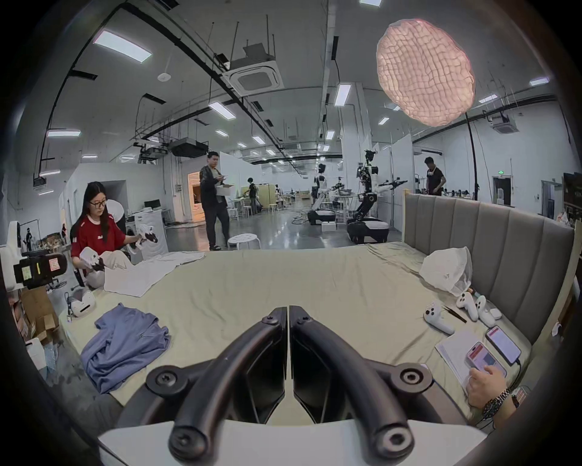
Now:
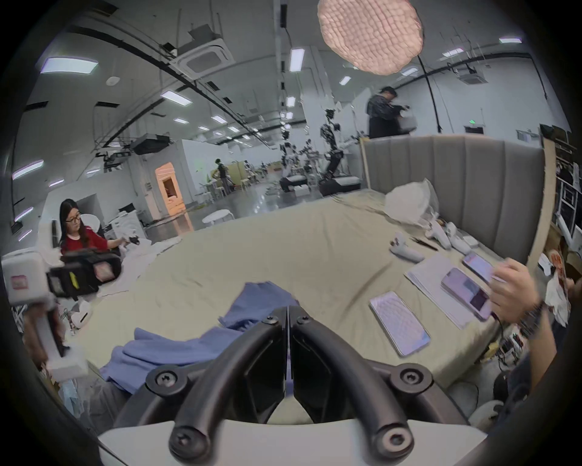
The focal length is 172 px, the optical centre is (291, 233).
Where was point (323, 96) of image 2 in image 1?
[362, 135]
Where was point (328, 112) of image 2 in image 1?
[368, 153]
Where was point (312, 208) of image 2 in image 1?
[346, 255]
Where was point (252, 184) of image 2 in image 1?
[278, 209]
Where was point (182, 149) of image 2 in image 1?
[218, 160]
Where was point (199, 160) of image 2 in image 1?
[232, 175]
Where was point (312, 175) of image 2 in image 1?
[340, 211]
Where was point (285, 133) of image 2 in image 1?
[321, 166]
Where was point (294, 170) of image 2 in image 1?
[323, 205]
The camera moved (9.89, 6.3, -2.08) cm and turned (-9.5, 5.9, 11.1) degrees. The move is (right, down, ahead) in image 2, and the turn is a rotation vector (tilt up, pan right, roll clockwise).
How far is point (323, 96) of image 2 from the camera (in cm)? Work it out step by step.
Same point in image 1: (362, 135)
Lens distortion: too large to triangulate
Estimated depth ≈ 476.9 cm
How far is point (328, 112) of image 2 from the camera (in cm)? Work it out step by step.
Same point in image 1: (368, 153)
Lens distortion: too large to triangulate
Estimated depth ≈ 234.5 cm
